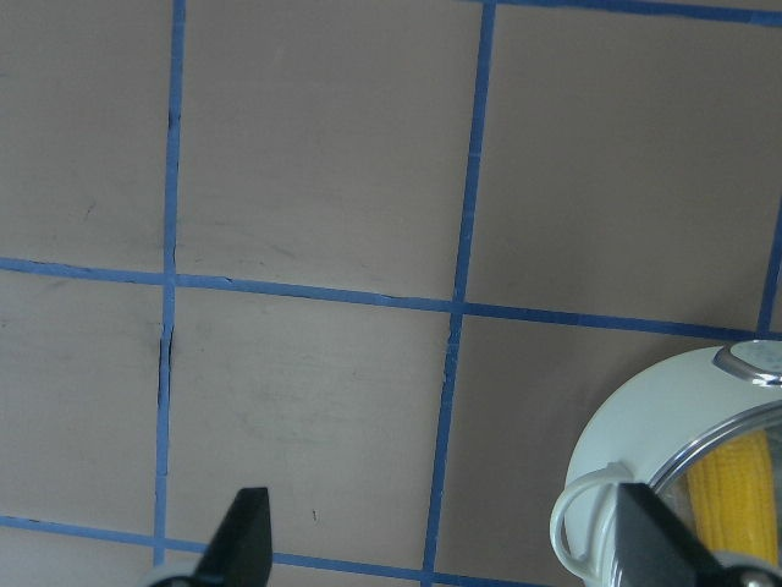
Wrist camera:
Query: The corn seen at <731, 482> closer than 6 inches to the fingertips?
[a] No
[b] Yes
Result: a
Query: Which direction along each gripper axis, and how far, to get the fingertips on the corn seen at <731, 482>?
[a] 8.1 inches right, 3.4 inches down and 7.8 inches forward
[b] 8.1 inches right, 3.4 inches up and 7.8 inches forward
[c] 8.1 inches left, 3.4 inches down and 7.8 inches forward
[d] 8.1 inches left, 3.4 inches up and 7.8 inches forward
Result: a
